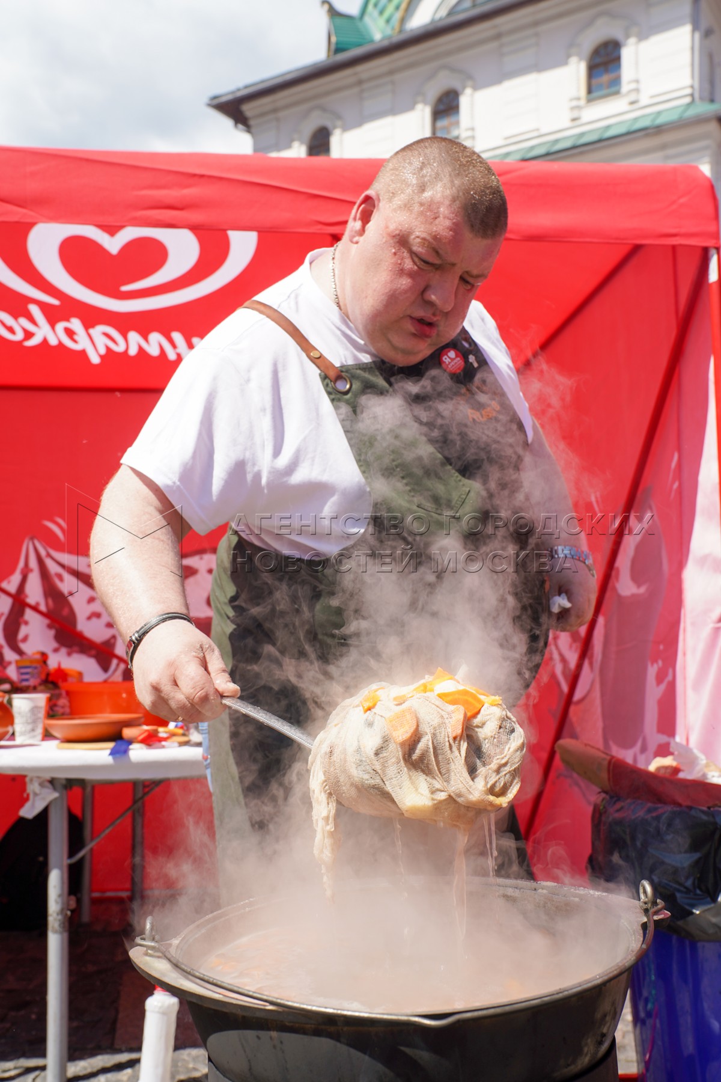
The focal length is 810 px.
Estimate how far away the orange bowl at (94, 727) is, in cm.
306.1
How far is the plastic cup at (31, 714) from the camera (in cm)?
316.6
